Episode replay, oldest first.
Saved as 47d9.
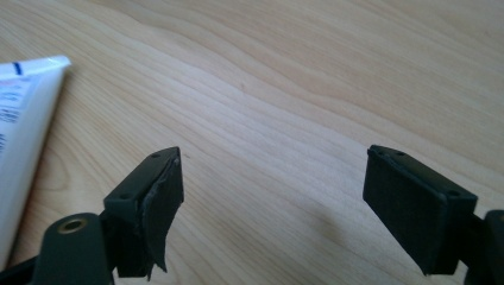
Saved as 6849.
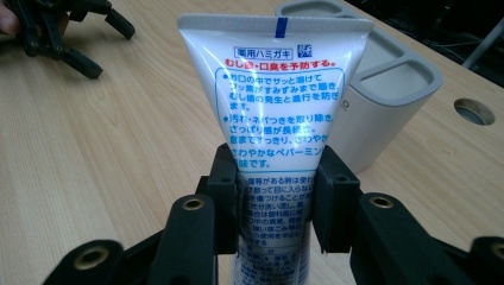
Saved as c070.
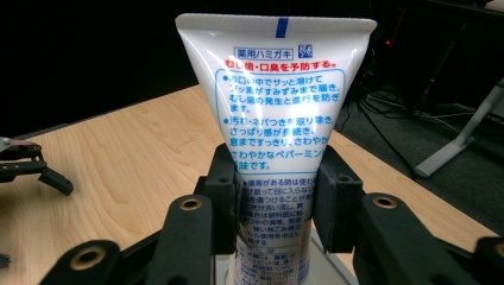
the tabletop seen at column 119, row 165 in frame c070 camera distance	380 millimeters
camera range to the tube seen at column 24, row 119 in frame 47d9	127 millimeters
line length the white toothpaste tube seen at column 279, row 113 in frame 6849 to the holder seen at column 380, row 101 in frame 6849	130 millimeters
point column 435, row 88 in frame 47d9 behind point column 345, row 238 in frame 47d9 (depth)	37 millimeters
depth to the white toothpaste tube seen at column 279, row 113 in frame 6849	77 millimeters
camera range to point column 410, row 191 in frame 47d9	72 millimeters
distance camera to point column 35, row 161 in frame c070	310 millimeters
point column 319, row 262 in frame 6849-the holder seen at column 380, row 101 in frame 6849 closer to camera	the holder seen at column 380, row 101 in frame 6849
